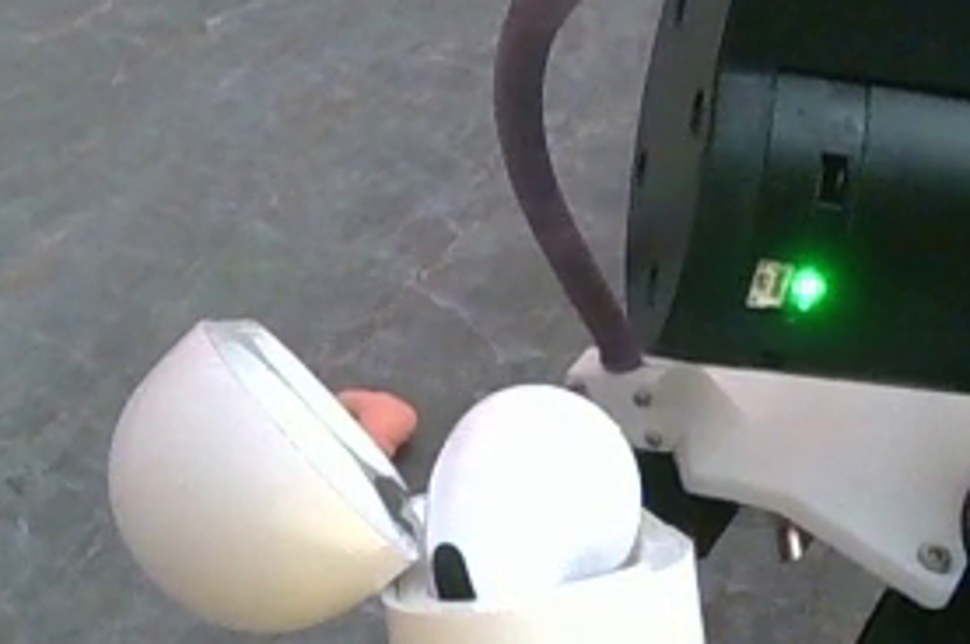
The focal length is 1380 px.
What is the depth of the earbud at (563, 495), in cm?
9.2
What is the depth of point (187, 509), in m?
0.08
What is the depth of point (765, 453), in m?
0.25
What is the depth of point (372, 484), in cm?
8.8
